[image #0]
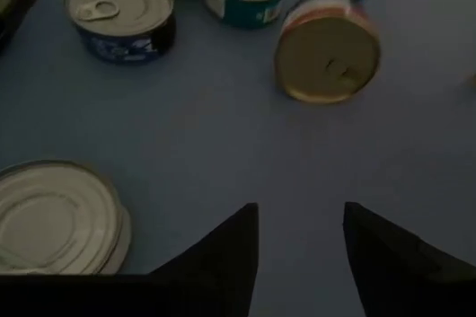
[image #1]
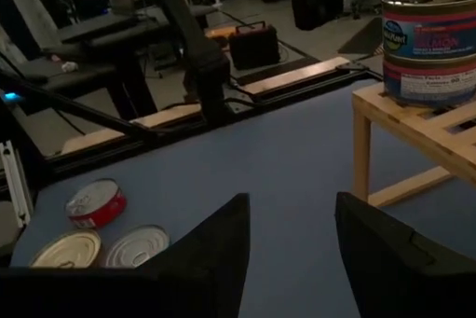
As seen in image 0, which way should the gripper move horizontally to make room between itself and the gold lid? left
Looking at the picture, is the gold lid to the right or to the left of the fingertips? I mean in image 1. left
